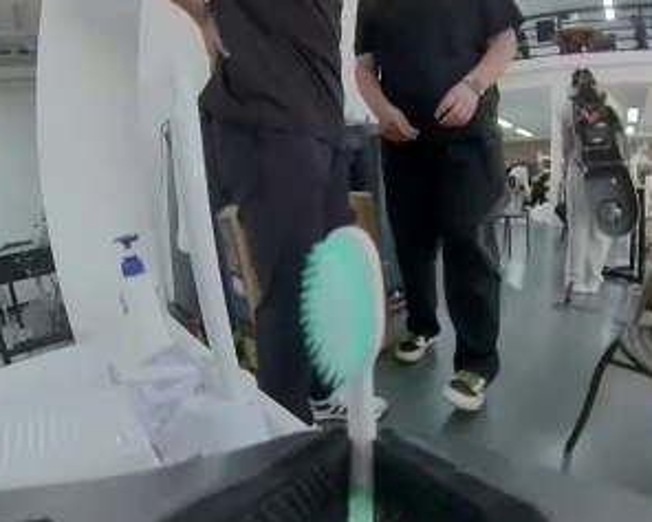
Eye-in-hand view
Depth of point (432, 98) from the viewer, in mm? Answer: 895 millimeters
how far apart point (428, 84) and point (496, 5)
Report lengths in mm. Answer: 313 millimeters
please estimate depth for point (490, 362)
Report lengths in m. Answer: 0.999 meters
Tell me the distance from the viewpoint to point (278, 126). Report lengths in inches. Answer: 24.6 inches
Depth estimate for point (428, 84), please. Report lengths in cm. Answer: 88.6 centimeters
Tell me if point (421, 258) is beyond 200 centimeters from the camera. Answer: no
